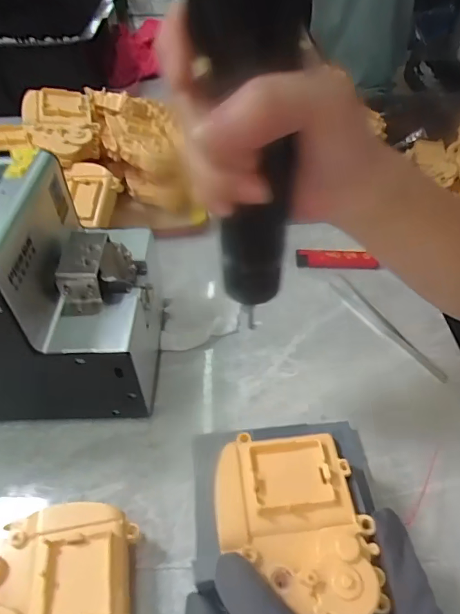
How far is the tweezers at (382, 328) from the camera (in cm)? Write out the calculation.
Opposite edges: (332, 277), (443, 383)
True span across the line of sight ~ 13.1 cm
Span in the image = sqrt((443 - 332)**2 + (383 - 277)**2) = 153 px
Focal length ~ 430 px
Depth = focal length * true span / span in the image = 430 * 13.1 / 153 = 36.8 cm
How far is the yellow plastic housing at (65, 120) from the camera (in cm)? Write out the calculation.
Opposite edges: (22, 125), (98, 125)
True span across the line of sight ~ 8.1 cm
Span in the image = 98 - 22 = 76 px
Depth = focal length * true span / span in the image = 430 * 8.1 / 76 = 45.8 cm
